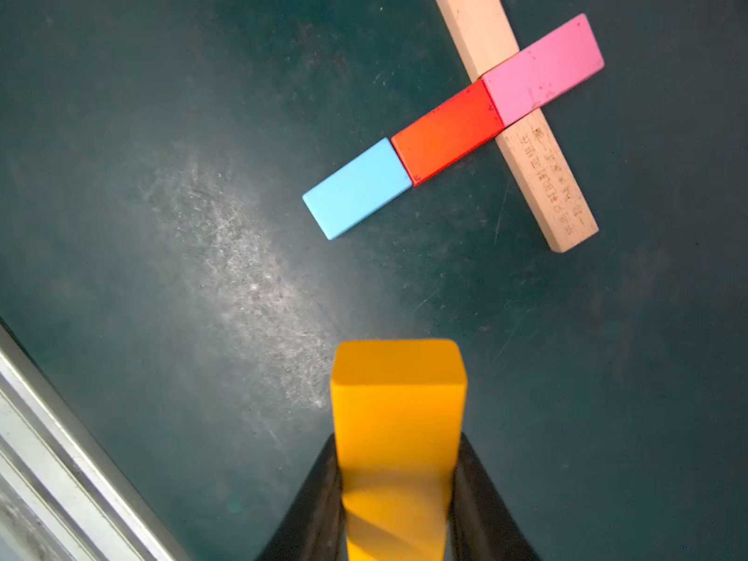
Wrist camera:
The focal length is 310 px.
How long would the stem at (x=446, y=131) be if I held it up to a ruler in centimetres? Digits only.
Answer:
6.0
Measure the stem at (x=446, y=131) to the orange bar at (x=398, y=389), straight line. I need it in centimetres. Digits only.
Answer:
15.2
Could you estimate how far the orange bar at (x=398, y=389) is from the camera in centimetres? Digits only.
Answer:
7.0
